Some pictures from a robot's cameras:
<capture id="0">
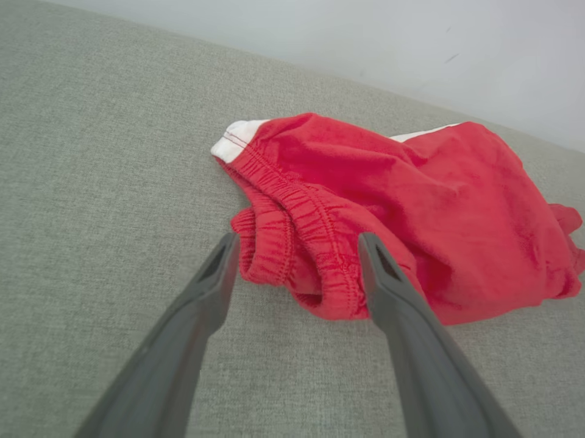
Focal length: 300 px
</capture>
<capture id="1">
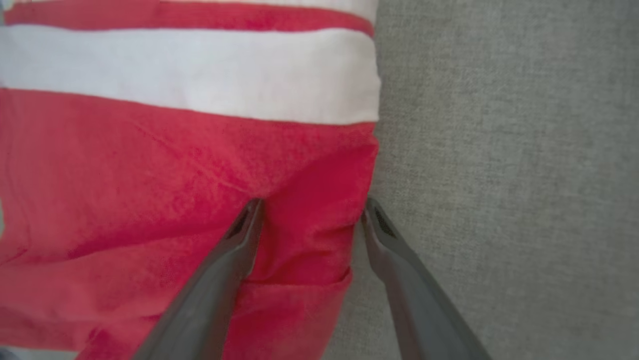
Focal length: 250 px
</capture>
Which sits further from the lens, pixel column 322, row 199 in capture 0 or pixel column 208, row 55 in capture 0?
Pixel column 208, row 55 in capture 0 is deeper.
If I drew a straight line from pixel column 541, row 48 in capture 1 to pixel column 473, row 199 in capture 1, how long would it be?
Approximately 5.7 cm.
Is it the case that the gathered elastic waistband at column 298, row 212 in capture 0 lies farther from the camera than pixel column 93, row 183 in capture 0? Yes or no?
no
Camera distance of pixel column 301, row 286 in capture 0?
14.2 cm from the camera.
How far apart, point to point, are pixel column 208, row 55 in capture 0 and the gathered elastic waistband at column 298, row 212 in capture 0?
It's about 20.9 cm.
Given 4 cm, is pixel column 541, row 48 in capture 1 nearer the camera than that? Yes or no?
no
